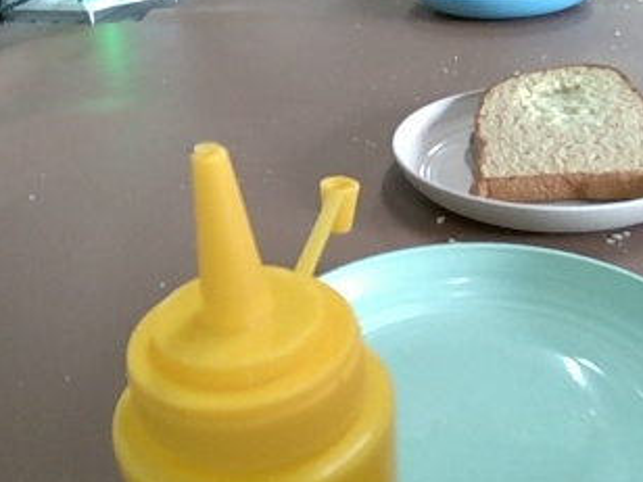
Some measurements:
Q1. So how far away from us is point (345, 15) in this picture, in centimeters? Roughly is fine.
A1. 92 centimeters.

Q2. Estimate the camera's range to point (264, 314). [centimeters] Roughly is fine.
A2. 13 centimeters.

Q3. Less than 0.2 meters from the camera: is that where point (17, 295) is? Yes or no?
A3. No.

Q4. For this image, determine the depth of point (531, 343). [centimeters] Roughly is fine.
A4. 36 centimeters.

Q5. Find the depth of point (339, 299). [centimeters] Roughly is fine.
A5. 14 centimeters.

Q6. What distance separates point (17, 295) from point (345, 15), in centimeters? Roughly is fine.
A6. 59 centimeters.

